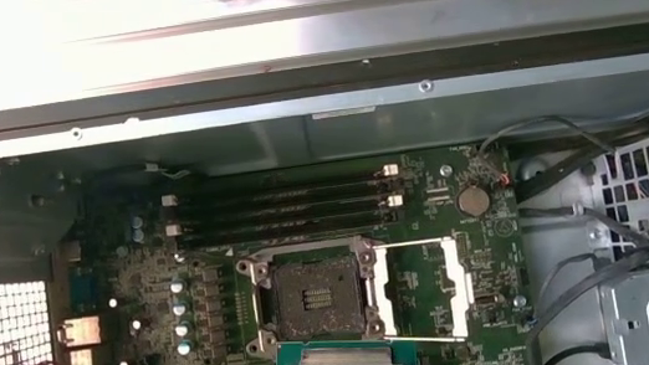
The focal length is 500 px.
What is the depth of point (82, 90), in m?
0.375
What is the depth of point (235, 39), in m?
0.374
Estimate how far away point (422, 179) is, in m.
0.338
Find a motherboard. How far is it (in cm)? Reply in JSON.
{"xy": [200, 272], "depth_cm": 33.6}
